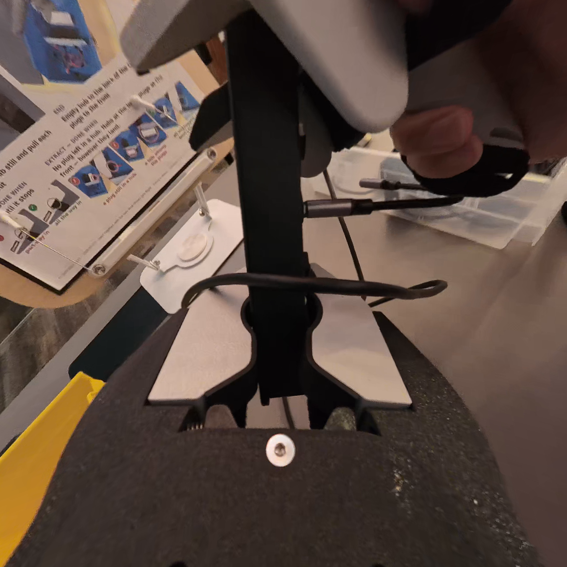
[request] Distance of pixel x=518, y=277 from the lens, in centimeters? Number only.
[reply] 23.4
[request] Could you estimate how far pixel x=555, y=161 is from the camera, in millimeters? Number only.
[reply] 259
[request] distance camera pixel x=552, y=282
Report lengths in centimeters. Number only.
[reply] 22.2
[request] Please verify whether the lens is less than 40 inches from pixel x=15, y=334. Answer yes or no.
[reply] no
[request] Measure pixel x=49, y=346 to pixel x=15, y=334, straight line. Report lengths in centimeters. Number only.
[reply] 65.0
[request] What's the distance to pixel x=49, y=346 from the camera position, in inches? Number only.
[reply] 70.5
